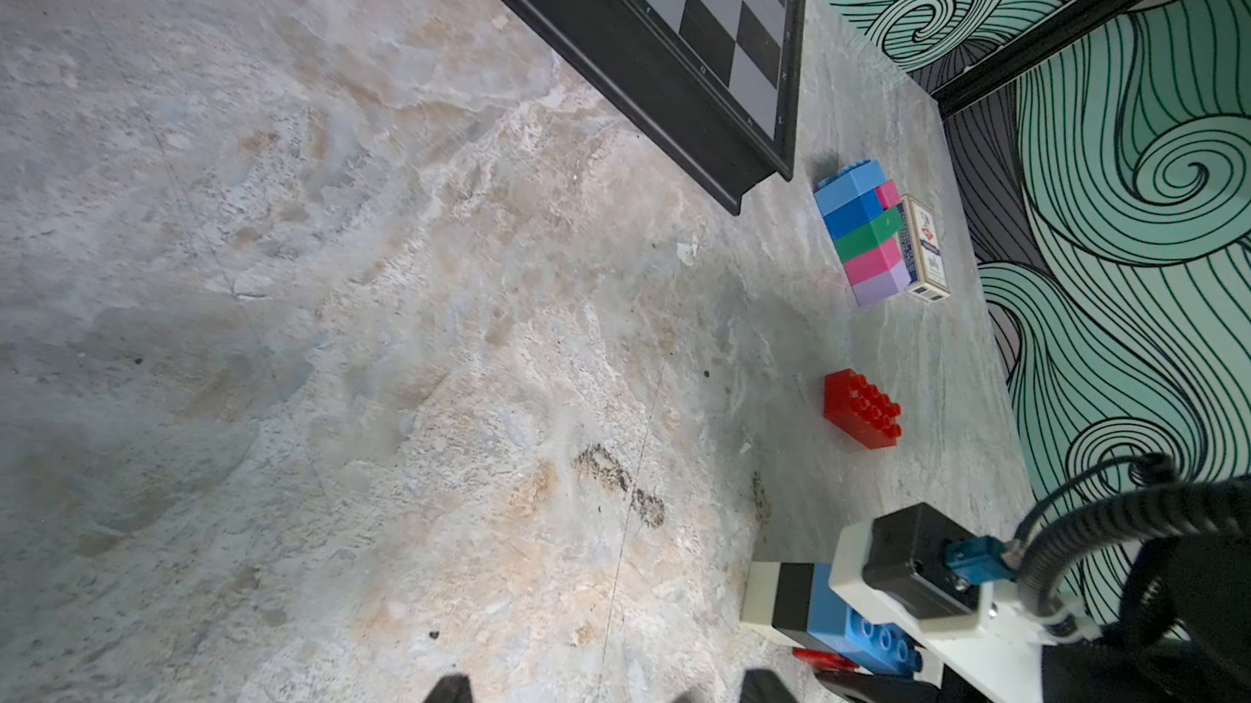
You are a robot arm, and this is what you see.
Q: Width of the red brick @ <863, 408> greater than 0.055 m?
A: Nope
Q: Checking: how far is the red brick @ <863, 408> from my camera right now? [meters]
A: 0.346
